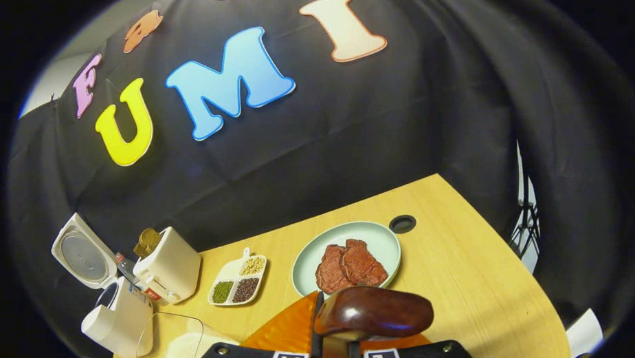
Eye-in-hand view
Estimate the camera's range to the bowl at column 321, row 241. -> Depth: 0.429 metres.
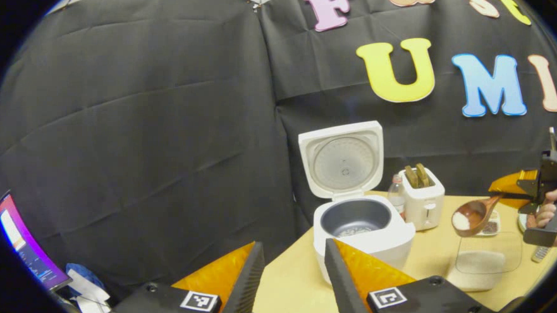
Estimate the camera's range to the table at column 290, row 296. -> Depth: 0.458 metres.
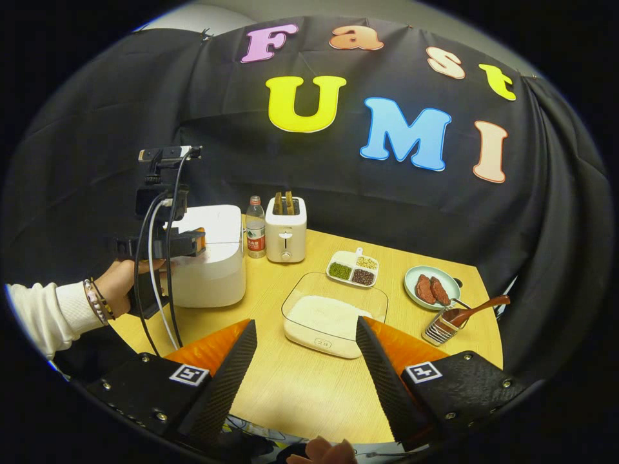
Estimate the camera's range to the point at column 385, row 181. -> Depth: 0.753 metres.
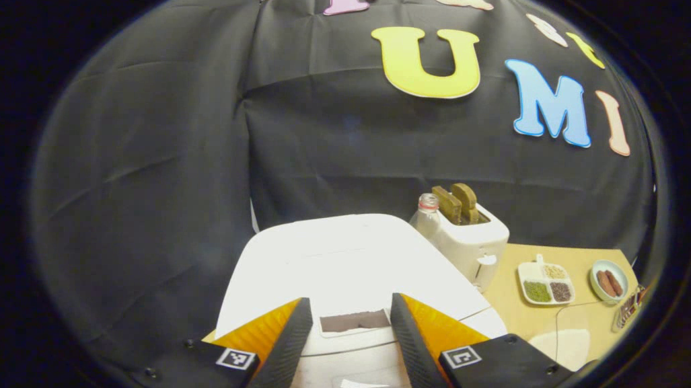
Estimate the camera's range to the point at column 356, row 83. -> Depth: 0.628 metres.
